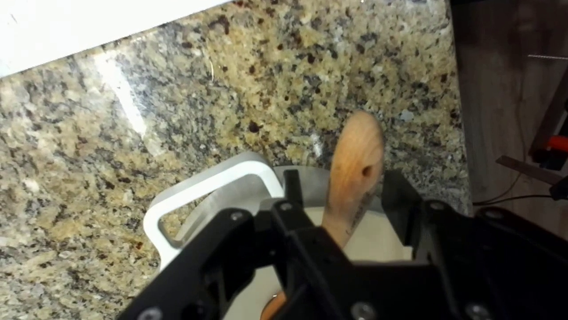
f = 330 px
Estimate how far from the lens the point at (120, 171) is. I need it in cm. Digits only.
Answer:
27.0
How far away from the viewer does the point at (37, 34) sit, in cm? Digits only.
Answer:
23.1
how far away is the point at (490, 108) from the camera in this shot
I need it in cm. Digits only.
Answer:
127.1
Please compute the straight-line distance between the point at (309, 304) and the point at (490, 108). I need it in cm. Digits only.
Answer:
144.7
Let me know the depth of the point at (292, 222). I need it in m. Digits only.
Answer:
0.114
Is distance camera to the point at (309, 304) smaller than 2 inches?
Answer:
No.
